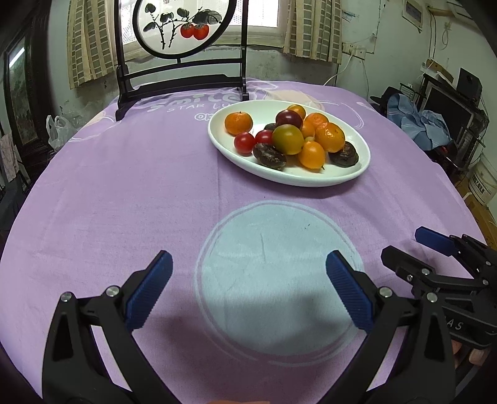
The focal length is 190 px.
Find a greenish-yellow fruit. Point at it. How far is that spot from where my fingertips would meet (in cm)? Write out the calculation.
Where the fingertips would meet: pixel (248, 247), depth ≈ 13.1 cm
Greenish-yellow fruit: pixel (288, 139), depth ≈ 21.4 cm
Forward = object depth - fingertip depth = 21.4 - 13.1 = 8.3 cm
Right of the fingertips ≈ 4.7 cm
Down from the fingertips ≈ -10.3 cm
Distance = sqrt(forward^2 + right^2 + down^2) = sqrt(8.3^2 + 4.7^2 + (-10.3)^2) = 14.0 cm
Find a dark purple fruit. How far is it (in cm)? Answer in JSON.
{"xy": [288, 119], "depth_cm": 23.8}
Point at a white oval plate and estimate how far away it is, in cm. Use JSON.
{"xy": [357, 173], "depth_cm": 19.8}
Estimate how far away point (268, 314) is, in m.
0.128
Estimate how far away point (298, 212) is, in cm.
20.0
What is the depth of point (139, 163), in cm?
24.7
